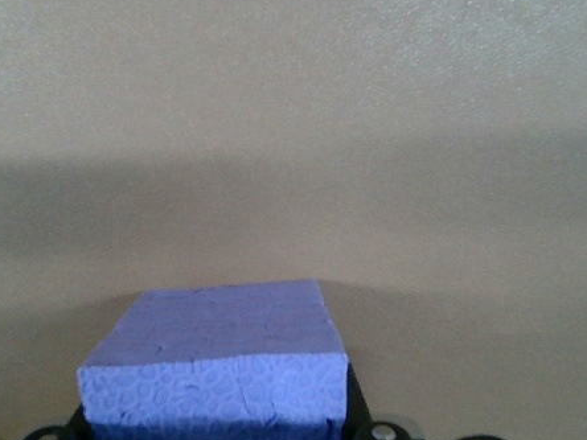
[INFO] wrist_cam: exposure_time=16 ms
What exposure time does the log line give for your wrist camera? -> 16 ms
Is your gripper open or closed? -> Partly open, around a block.
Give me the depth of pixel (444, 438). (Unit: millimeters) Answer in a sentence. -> From where the picture was taken, pixel (444, 438) is about 193mm away.
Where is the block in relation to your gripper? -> The block is between the black parts of the gripper at the bottom of the view.
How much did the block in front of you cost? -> I can't tell from the photo.
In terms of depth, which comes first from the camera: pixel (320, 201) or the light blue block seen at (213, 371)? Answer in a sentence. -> From the camera's viewpoint, the closer of pixel (320, 201) and the light blue block seen at (213, 371) is the light blue block seen at (213, 371).
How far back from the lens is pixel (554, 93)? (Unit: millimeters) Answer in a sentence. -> Seen from the camera, pixel (554, 93) lies at a depth of 166mm.
